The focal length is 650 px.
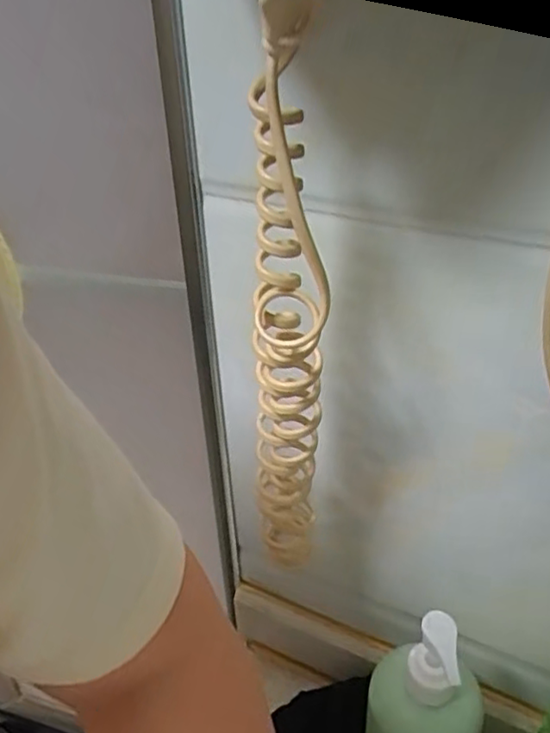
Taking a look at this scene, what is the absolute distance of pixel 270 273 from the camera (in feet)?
0.941

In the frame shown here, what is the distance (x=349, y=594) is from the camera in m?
0.481

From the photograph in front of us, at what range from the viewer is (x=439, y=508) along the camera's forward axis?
0.396 meters

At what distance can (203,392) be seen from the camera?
60.8cm

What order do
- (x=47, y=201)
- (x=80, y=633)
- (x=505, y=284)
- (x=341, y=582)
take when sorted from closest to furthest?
(x=80, y=633) < (x=505, y=284) < (x=341, y=582) < (x=47, y=201)

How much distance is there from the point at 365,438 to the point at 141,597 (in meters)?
0.184

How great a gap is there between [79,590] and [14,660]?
35 millimetres

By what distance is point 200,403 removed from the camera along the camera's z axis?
609mm

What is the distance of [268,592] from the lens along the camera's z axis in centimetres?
53.0

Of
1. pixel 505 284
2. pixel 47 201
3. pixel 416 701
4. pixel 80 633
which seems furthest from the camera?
pixel 47 201

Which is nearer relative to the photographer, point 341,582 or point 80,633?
point 80,633

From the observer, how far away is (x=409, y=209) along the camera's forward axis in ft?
0.962

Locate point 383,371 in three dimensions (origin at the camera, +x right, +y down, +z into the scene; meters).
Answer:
(0.058, 0.003, 0.348)

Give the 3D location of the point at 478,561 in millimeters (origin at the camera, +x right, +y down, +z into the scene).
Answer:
(127, 123, 405)

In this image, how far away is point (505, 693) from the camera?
45.8 cm

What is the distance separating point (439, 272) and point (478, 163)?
0.058 m

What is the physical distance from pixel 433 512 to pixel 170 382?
11.47 inches

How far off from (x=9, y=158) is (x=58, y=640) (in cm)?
42.4

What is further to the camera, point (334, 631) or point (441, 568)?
point (334, 631)

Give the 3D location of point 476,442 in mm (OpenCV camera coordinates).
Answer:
(111, 42, 357)

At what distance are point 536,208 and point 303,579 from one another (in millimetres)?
343

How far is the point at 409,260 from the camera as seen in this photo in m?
0.310

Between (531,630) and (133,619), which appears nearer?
(133,619)
